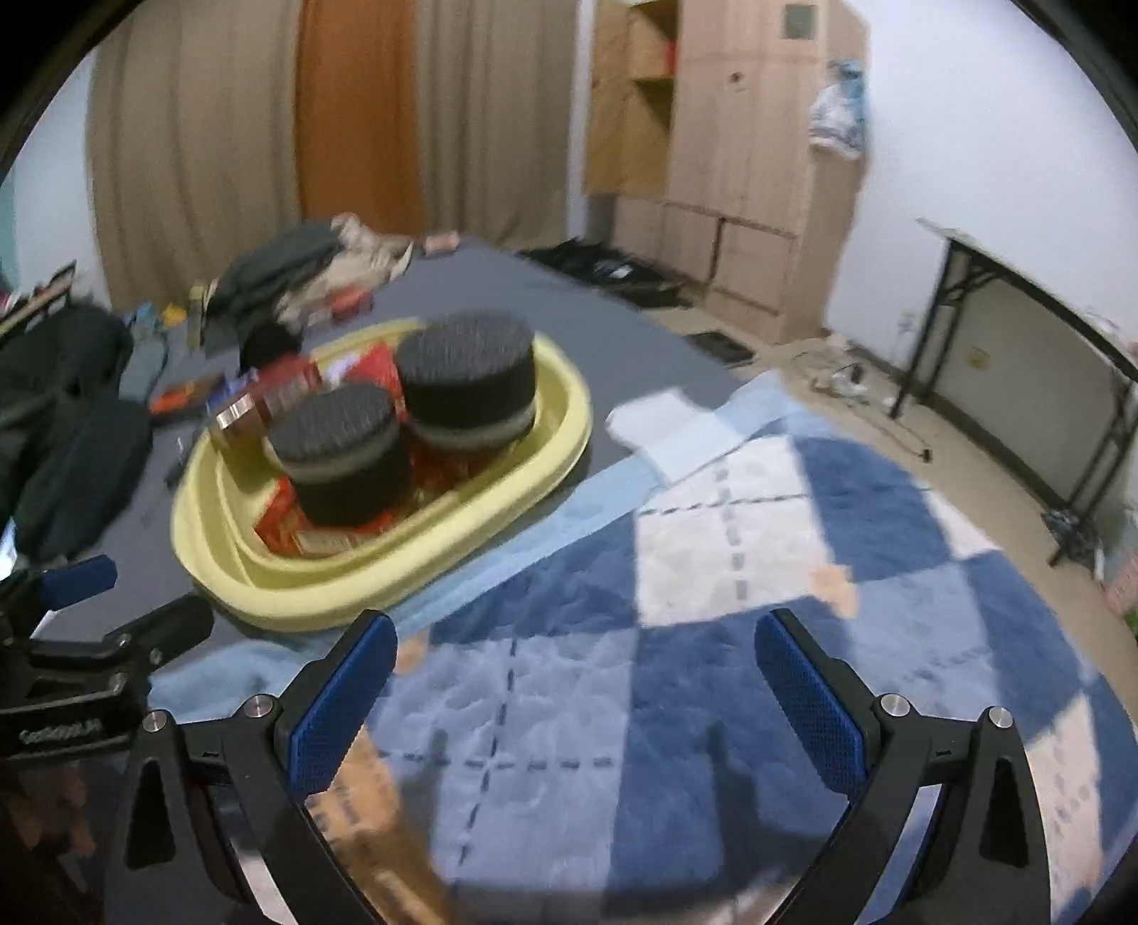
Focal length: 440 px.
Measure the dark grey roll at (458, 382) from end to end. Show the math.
True size ≈ 6.3 cm
Opposite edges: (402, 388), (536, 374)
Apparent size = √((536 - 402)² + (388 - 374)²) = 135 px
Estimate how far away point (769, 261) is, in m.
1.470
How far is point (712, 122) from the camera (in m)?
1.310
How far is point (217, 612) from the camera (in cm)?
17.7
